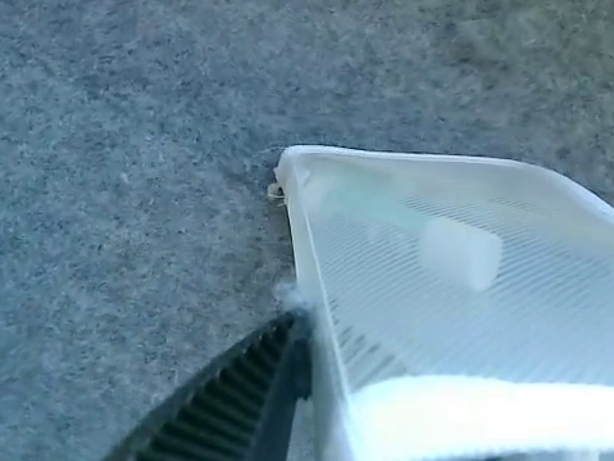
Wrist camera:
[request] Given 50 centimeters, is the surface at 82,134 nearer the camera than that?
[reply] Yes.
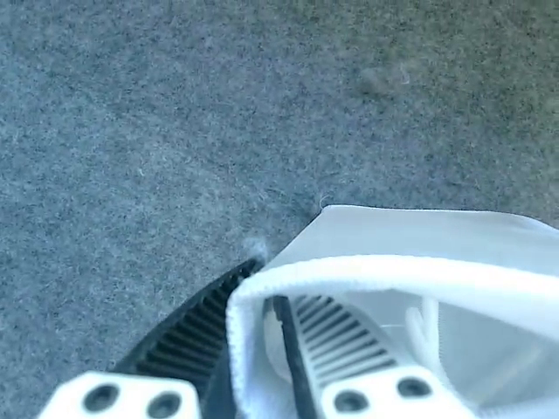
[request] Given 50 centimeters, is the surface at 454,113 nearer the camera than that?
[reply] Yes.
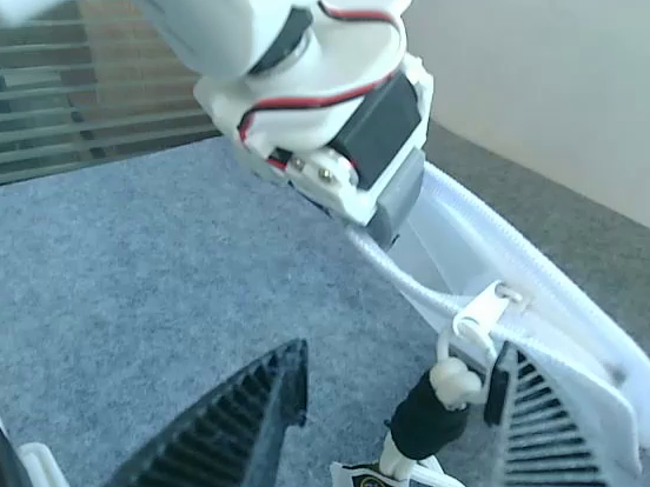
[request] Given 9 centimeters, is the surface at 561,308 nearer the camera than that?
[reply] No.
